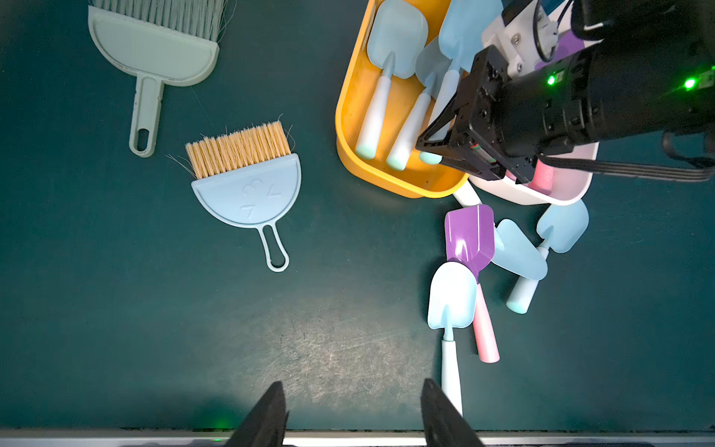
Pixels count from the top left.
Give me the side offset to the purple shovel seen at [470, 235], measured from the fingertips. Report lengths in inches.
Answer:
right 6.2 in
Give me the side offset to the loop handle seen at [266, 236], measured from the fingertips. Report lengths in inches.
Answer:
left 4.1 in
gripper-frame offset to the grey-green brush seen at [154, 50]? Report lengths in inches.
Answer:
left 8.3 in, then up 5.2 in, then forward 10.1 in
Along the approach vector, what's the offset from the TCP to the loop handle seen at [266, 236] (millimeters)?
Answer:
204 mm
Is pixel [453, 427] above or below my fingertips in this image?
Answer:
below
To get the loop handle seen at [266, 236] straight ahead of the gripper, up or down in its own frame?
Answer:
down
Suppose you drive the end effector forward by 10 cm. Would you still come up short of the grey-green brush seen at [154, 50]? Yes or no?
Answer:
yes
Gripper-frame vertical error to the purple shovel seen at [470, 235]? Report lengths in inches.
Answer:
down 2.6 in
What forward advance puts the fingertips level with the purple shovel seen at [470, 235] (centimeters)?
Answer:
24.1 cm
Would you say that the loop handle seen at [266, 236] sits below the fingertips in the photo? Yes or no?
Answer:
no
